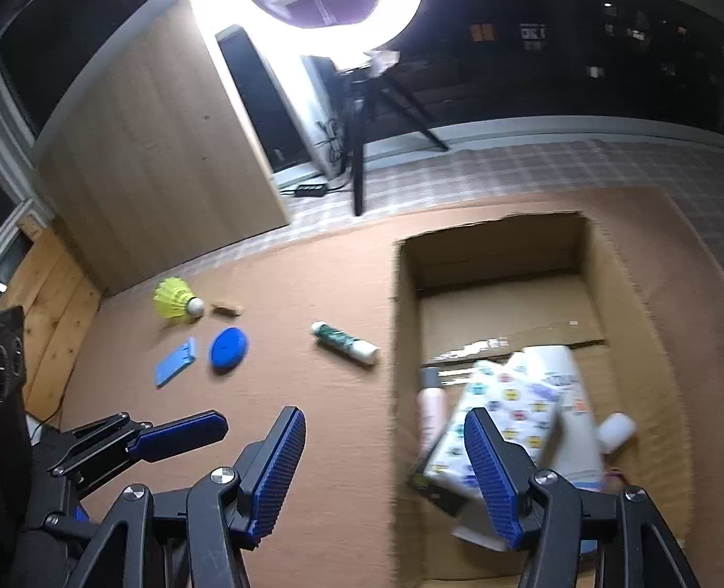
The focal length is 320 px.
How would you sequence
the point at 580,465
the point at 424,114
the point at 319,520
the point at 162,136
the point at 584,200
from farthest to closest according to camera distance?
1. the point at 424,114
2. the point at 162,136
3. the point at 584,200
4. the point at 319,520
5. the point at 580,465

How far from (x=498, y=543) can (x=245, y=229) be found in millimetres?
511

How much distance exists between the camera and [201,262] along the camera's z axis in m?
0.523

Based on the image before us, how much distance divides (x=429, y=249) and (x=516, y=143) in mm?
326

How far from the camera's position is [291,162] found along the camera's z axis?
1.850 feet

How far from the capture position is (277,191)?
0.451 m

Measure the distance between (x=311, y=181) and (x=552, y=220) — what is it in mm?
421

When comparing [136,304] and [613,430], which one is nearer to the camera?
[613,430]

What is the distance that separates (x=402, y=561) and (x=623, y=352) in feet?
0.671

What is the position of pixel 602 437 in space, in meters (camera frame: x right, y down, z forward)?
(0.155, 0.089, 0.150)

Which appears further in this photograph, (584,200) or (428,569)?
(584,200)

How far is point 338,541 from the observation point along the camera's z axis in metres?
0.186

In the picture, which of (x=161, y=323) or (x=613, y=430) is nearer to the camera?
(x=613, y=430)

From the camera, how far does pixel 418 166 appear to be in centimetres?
46.4

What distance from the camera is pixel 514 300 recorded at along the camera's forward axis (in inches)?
10.05

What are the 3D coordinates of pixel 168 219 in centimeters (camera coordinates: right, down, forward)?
(-34.4, -14.1, 49.0)

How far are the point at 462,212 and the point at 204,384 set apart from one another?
360mm

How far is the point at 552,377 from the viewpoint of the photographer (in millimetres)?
179

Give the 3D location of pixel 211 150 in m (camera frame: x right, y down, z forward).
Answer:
(-0.222, -0.215, 0.406)

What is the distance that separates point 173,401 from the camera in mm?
335

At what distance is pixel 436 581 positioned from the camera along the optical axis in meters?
0.139

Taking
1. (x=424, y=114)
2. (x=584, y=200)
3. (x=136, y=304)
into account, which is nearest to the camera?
(x=584, y=200)

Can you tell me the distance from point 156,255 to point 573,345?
676 millimetres
